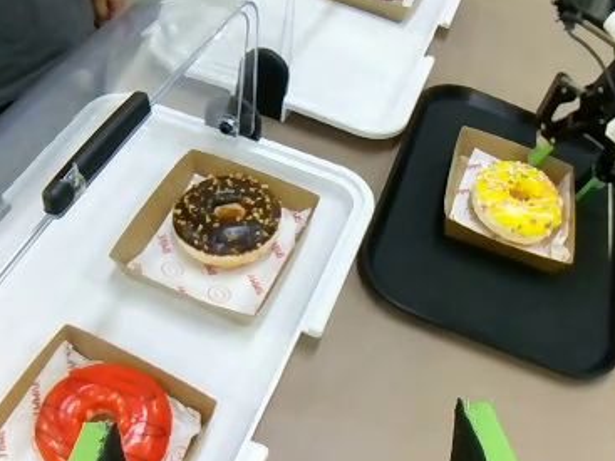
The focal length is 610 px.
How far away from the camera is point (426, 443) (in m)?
0.439

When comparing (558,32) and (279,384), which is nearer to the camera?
(279,384)

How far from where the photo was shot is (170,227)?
1.691 feet

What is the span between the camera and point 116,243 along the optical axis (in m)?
0.476

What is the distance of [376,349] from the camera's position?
1.594ft

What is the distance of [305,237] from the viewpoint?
21.05 inches

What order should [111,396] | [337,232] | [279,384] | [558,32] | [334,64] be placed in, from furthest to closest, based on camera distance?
[558,32], [334,64], [337,232], [279,384], [111,396]

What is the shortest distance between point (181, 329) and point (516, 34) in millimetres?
682

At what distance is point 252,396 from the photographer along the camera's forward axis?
43.5 cm

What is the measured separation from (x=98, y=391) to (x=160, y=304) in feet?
0.340

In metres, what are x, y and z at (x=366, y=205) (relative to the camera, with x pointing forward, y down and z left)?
(0.560, -0.023, -0.054)

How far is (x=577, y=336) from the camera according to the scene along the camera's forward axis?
0.524 m

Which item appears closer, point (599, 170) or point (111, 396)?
point (111, 396)

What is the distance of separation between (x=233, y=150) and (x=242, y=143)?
0.41 inches

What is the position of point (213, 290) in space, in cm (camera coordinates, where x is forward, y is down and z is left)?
(48.4, 4.9, 7.5)

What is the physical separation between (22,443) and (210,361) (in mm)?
154

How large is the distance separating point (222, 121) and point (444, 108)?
0.286 m

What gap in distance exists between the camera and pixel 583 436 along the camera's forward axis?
455 mm

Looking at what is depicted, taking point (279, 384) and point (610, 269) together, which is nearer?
point (279, 384)

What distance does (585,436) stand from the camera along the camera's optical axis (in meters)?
0.455

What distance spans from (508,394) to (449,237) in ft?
0.544

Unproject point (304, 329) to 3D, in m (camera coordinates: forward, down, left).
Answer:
(0.467, 0.076, 0.002)

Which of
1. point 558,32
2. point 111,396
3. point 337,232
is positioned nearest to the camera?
point 111,396
